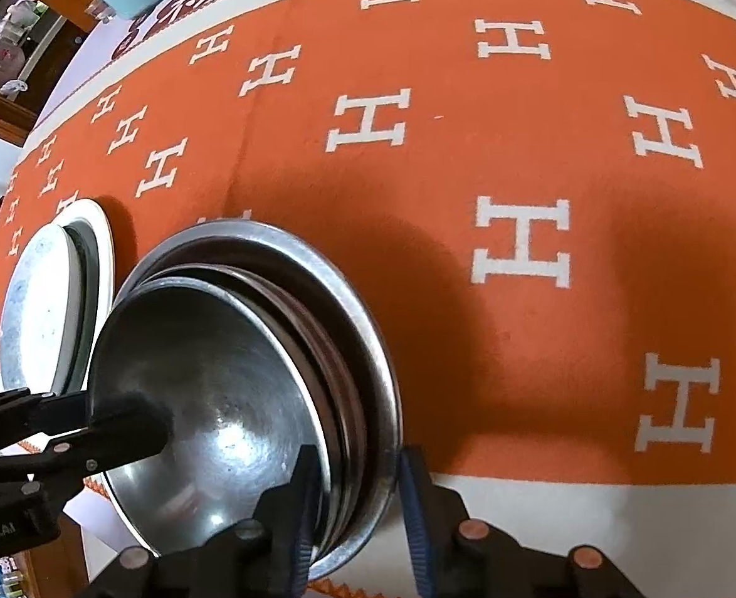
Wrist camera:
Looking at this photo, what's the depth of the spot at pixel <478, 133>? Report lengths in cm.
18.6cm
Looking at this photo, what's the depth of the spot at pixel <485, 291>? Report lengths in cm.
16.7cm
Looking at this photo, what's the depth of the spot at pixel <380, 42>? Report lengths in cm.
22.4cm
Looking at this photo, what's the depth of the spot at pixel <173, 242>? Report lengths in cm.
14.7cm
